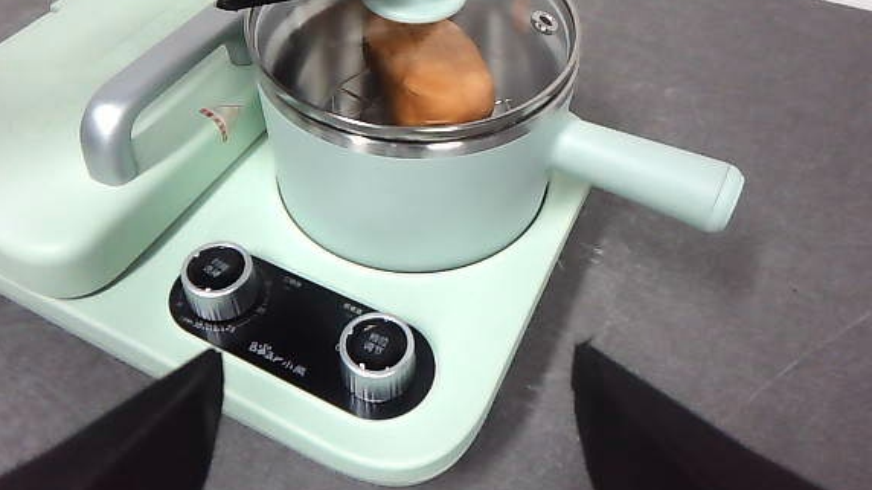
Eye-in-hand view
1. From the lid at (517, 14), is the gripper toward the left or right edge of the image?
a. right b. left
b
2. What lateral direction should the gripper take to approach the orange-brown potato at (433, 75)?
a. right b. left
a
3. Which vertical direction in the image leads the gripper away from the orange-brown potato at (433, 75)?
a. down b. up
a
